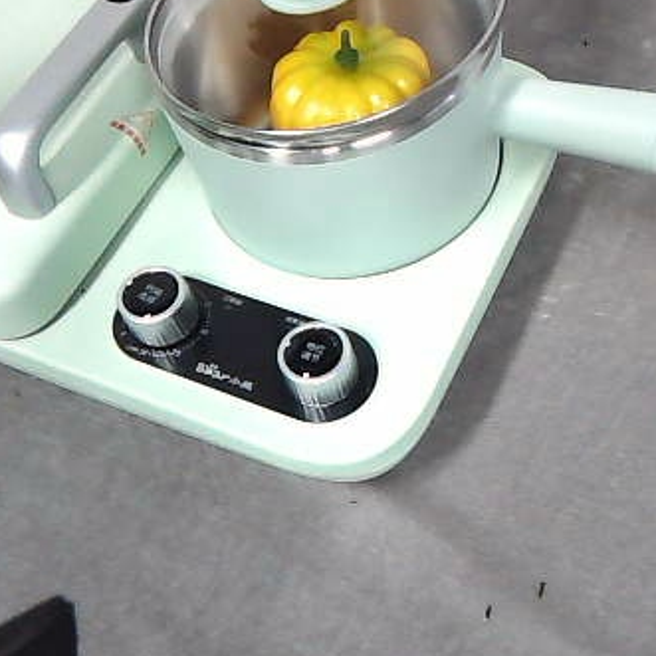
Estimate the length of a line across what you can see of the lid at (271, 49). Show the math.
Real size ~ 15.4 cm
Opposite edges: (147, 49), (496, 49)
Apparent size = 496 - 147 = 349 px
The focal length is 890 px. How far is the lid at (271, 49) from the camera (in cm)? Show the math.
Distance = focal length * real size / apparent size = 890 * 15.4 / 349 = 39.3 cm
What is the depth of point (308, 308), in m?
0.425
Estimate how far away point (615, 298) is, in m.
0.474
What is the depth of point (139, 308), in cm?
40.8
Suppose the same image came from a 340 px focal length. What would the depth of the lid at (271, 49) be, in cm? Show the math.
Distance = focal length * real size / apparent size = 340 * 15.4 / 349 = 15.0 cm
